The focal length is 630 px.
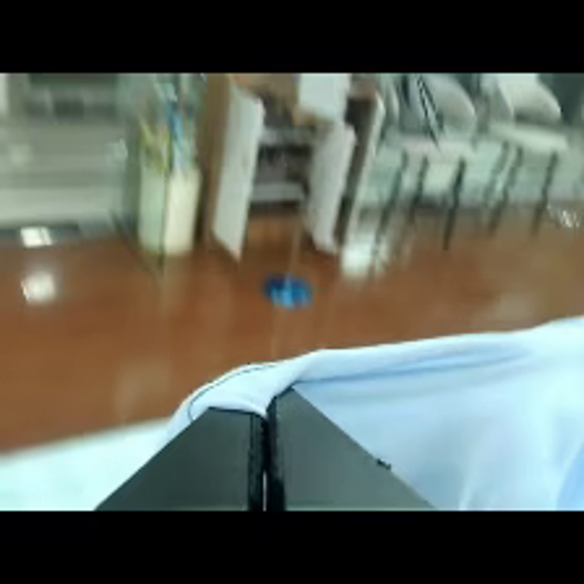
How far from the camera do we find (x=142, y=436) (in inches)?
36.75

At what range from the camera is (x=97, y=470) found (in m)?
0.864

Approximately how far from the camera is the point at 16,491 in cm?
81.4

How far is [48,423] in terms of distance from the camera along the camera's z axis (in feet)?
3.162

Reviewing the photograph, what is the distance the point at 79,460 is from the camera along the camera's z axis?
0.876 meters

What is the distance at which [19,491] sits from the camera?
32.10 inches
